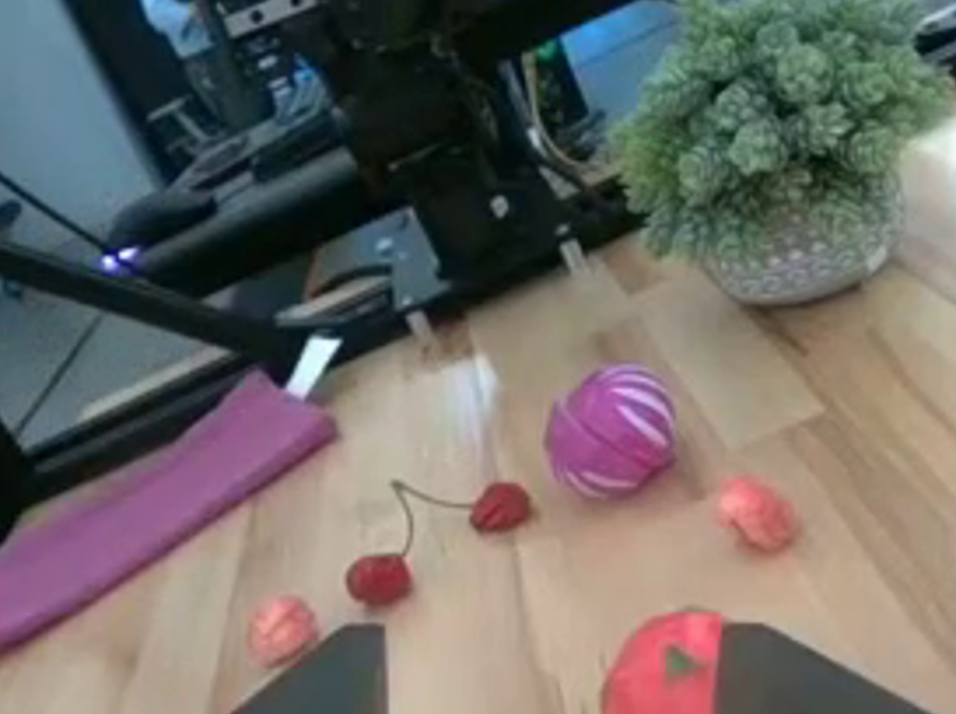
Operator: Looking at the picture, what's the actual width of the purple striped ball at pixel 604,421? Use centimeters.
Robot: 5.5
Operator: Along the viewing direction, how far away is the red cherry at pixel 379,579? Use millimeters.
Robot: 464
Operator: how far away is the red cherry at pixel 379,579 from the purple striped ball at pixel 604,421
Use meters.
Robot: 0.110
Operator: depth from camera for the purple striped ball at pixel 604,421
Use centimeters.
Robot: 44.5
